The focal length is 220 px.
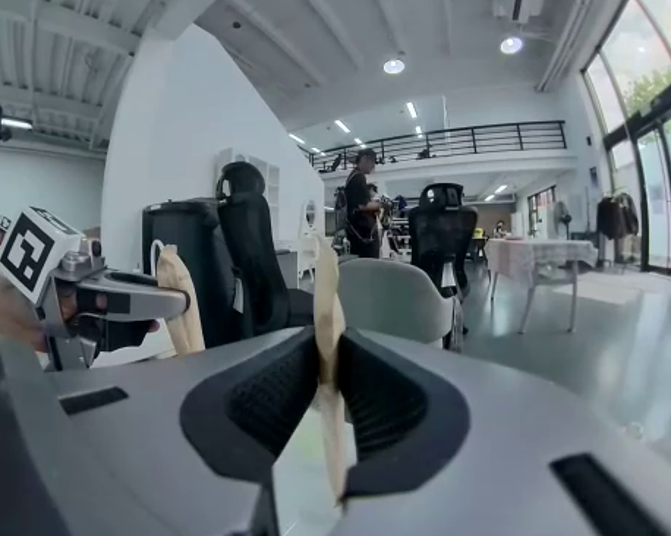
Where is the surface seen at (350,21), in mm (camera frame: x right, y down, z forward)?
(422, -5642, 3202)

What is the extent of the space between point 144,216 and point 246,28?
579.8 centimetres

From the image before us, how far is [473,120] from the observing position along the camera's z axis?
4.370 m

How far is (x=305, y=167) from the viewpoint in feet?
13.554

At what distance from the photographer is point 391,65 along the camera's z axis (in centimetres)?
367.6

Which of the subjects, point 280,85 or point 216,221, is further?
point 280,85

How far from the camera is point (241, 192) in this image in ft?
2.602

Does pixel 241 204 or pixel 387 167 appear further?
pixel 387 167

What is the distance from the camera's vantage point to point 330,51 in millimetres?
4270

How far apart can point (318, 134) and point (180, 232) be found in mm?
7292

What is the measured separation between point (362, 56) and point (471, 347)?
694.6 cm

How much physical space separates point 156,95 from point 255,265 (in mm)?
1437

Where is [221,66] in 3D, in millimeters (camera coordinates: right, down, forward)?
(-1606, -2737, 2072)

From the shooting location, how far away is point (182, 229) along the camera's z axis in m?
1.067

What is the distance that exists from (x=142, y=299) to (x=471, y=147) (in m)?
6.347

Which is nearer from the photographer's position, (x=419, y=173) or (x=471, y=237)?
(x=471, y=237)

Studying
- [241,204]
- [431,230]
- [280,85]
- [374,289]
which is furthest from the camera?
[280,85]

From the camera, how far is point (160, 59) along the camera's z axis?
2.833ft

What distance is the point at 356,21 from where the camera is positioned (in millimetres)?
3198

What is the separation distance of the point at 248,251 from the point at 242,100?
3042mm

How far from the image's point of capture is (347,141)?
7071 millimetres

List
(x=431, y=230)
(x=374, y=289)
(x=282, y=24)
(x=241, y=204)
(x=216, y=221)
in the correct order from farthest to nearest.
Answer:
(x=282, y=24) > (x=431, y=230) > (x=216, y=221) > (x=241, y=204) > (x=374, y=289)

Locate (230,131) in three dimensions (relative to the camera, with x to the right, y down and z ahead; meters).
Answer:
(-1.415, -1.785, 2.409)
